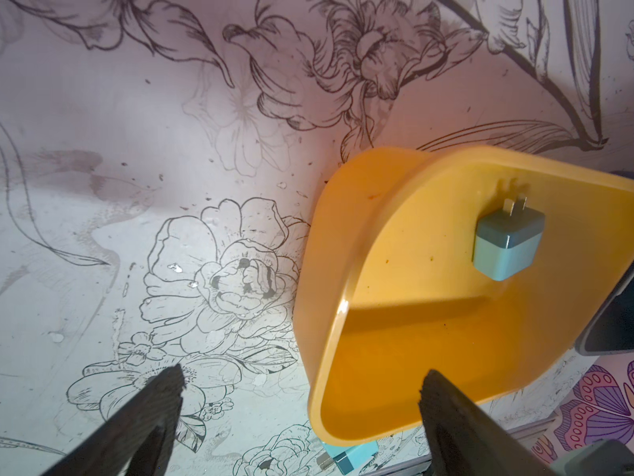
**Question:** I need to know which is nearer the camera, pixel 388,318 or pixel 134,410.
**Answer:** pixel 134,410

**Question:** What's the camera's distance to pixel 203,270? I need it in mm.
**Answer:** 147 mm

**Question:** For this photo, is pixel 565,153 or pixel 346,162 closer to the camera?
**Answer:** pixel 346,162

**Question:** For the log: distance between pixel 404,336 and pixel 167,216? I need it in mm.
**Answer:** 205 mm

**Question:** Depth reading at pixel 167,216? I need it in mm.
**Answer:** 128 mm

